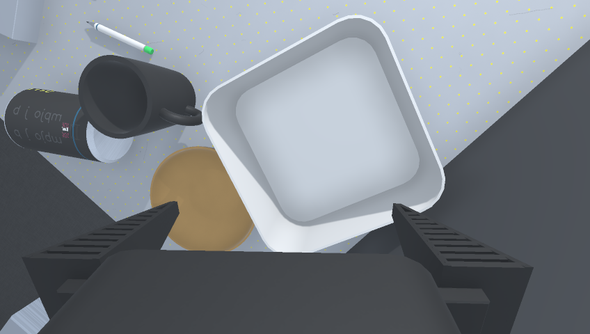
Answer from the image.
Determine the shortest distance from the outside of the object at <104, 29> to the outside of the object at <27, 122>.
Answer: 7 cm.
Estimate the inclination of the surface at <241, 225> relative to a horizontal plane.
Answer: 35 deg.
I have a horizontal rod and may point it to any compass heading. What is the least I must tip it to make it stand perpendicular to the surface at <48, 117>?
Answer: 70 deg.
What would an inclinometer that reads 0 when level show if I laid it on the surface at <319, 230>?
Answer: 90 deg.
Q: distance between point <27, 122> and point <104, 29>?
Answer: 14 cm.
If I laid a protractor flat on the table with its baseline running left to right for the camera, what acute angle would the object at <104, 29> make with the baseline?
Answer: 24 deg.
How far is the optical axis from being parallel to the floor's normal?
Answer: 16 deg.
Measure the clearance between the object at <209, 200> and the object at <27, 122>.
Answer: 5 cm.
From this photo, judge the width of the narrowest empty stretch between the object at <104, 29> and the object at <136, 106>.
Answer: 2 cm.
